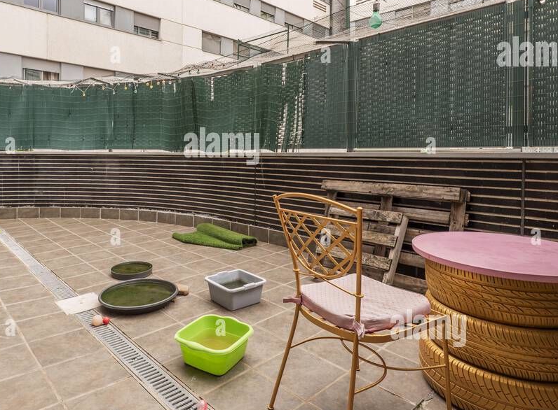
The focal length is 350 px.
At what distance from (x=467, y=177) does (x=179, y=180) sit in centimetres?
511

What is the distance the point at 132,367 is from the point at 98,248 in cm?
330

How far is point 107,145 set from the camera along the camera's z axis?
7.57 m

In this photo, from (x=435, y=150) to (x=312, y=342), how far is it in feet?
8.56

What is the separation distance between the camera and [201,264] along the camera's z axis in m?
4.62

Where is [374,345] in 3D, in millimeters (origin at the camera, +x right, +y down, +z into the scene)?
(711, 1107, 3048)

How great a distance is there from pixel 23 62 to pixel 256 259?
1038 centimetres

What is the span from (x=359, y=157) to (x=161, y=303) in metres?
3.08

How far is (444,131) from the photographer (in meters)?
4.19

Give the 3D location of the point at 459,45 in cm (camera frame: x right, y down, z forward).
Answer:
(188, -175, 402)

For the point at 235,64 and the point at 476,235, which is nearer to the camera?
the point at 476,235

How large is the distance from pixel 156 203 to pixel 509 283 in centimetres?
651

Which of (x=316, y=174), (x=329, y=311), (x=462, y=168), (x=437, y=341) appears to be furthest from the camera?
(x=316, y=174)

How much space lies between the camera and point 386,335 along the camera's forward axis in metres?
1.79

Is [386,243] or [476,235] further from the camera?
[386,243]

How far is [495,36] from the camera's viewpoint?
3.83 meters

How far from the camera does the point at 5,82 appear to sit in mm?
7039

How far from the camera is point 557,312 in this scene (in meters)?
2.11

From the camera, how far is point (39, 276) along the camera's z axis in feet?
12.6

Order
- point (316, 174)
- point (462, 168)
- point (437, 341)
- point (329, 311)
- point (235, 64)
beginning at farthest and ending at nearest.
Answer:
point (235, 64) → point (316, 174) → point (462, 168) → point (437, 341) → point (329, 311)

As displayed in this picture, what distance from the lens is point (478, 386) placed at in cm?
218

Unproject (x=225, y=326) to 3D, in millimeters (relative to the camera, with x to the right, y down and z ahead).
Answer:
(-454, 946, 2792)

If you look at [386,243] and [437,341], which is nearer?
[437,341]
